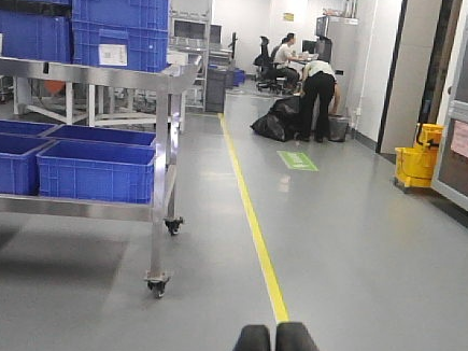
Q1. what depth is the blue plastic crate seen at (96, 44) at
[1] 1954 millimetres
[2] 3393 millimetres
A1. 1

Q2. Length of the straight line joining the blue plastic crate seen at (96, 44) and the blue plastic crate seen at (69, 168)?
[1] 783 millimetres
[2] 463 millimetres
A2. 2

